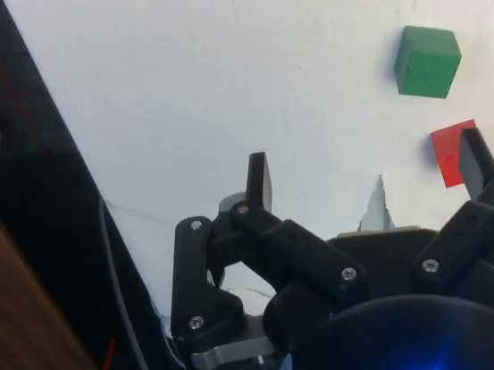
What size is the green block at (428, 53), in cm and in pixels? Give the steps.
Physical size ~ 6.5 cm
Endpoints: (423, 95), (432, 29)
Size in the image = sqrt((432 - 423)**2 + (95 - 29)**2) = 67 px
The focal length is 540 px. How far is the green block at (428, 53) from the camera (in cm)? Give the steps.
Distance from the camera = focal length * physical size / size in the image = 540 * 6.5 / 67 = 52.4 cm
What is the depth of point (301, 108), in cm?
62.0
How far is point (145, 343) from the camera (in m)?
1.208
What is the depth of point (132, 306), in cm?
124.9
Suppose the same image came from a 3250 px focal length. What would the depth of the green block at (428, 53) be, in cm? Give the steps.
Distance from the camera = focal length * physical size / size in the image = 3250 * 6.5 / 67 = 315.3 cm
